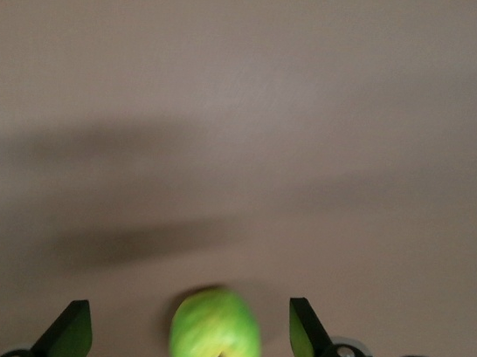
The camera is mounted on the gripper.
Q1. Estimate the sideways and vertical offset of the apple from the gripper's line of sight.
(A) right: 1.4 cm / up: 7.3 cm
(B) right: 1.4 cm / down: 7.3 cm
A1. B

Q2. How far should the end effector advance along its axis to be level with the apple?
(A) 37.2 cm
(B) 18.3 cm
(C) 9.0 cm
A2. C

